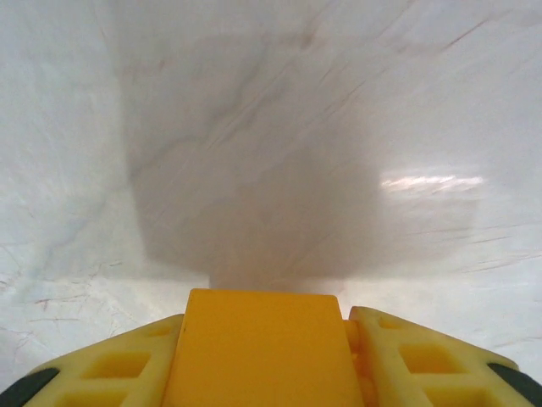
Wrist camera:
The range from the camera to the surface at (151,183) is 0.094 m.
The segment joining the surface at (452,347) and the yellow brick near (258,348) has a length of 0.040 m.
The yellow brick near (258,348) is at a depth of 0.070 m.
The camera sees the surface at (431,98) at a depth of 0.082 m.
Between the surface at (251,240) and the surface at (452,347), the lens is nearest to the surface at (452,347).
